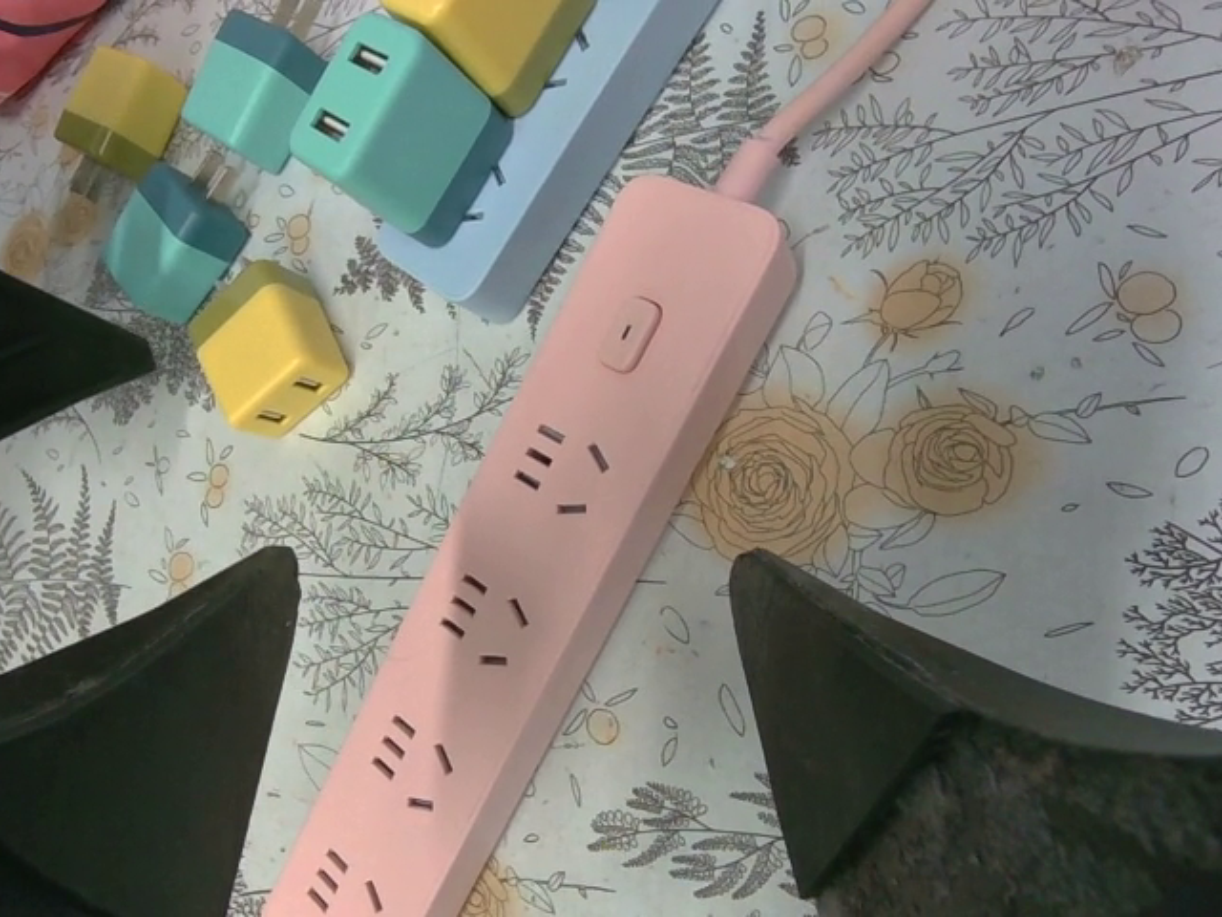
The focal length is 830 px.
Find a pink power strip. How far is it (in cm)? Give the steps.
Location: (598, 516)
Endpoints: (448, 528), (617, 617)
Size in the image = sqrt((617 - 448)**2 + (617 - 528)**2) = 191 px
Physical size ~ 4.8 cm
Distance = focal length * physical size / size in the image = 830 * 4.8 / 191 = 20.9 cm
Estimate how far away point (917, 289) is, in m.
0.199
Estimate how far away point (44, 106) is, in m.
0.403
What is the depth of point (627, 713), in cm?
21.6
